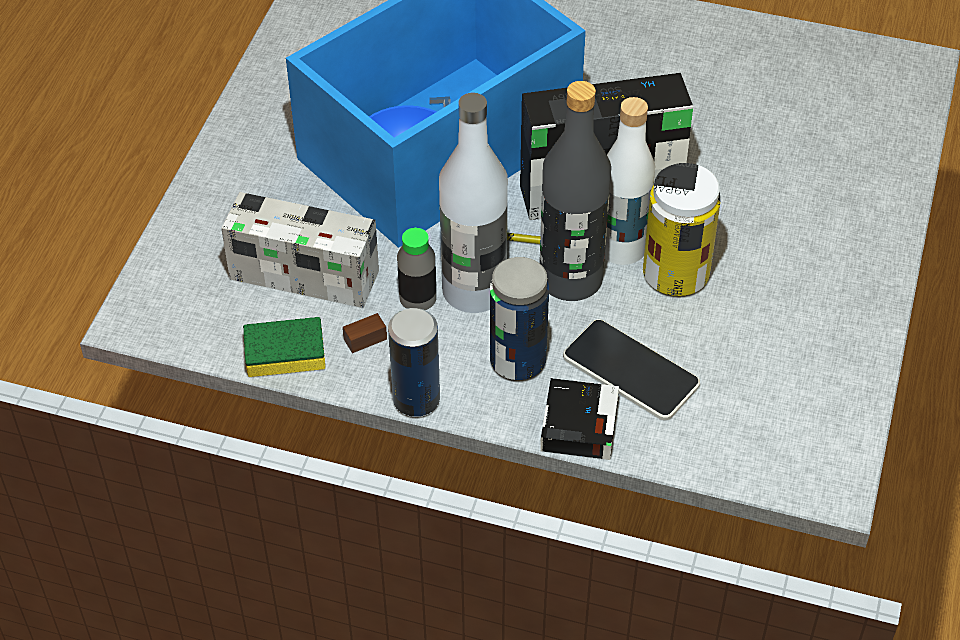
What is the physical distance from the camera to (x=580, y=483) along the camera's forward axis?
2843mm

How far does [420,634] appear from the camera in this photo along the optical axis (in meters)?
1.616

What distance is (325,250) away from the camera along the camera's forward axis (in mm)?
2026

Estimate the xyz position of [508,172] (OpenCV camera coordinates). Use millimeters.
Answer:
(35, -183, 2216)

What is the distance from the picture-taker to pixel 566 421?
6.395ft

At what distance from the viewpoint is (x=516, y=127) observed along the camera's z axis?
2.167 metres

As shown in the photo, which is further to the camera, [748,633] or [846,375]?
[846,375]

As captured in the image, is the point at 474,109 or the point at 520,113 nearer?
the point at 474,109

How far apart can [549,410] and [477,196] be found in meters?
0.248

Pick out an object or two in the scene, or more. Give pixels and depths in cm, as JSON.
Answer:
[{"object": "bottle", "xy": [416, 270], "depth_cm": 202.9}, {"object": "box", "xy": [579, 419], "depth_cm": 195.1}]

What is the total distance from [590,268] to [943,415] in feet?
3.597

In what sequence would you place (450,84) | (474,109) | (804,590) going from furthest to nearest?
(450,84) > (474,109) > (804,590)

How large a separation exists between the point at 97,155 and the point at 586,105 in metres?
1.651

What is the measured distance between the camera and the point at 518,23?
223.0 centimetres

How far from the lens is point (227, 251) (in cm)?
207.7

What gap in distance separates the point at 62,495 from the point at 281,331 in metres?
0.466

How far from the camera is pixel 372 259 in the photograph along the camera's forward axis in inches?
81.93

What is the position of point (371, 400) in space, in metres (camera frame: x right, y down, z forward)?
(-0.122, 0.090, 2.003)
